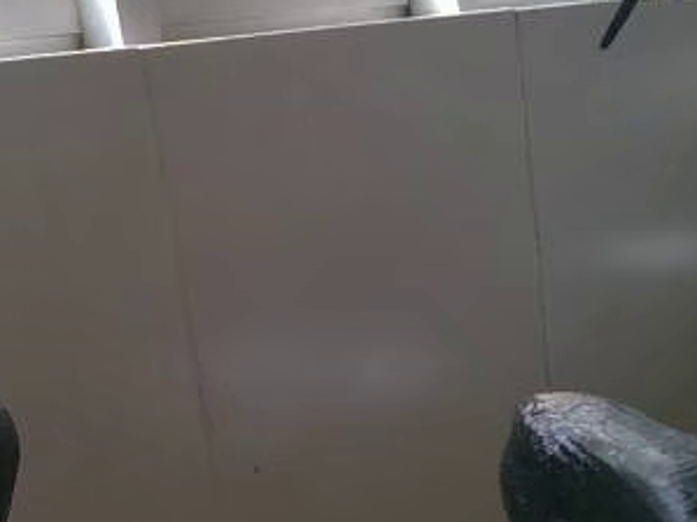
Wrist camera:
How far off is the tiled wall near column 336, row 348 from whoever took this picture (m)? Answer in a sentence.
Answer:
The photo places the tiled wall near column 336, row 348 at a depth of 0.381 metres.
between the spot at column 245, row 229 and the spot at column 644, row 495 which is further from camera
Answer in a sentence.
Answer:
For the spot at column 245, row 229 versus the spot at column 644, row 495, the deeper object is the spot at column 245, row 229.
Which sits in front relative to the camera, the spot at column 511, row 304 or the spot at column 334, row 92? Answer in a sentence.
Answer:
Measured from the camera, the closer of the spot at column 511, row 304 and the spot at column 334, row 92 is the spot at column 334, row 92.
Quick one: the spot at column 138, row 357 or the spot at column 553, row 297, which is farther out from the camera? Answer in a sentence.
Answer:
Comparing how far the spot at column 553, row 297 and the spot at column 138, row 357 are from the camera, the farther is the spot at column 553, row 297.
Estimate the distance from the camera to the spot at column 222, row 364. (in m) Answer in a sentence.
Answer:
The distance between the lens and the spot at column 222, row 364 is 0.342 metres.
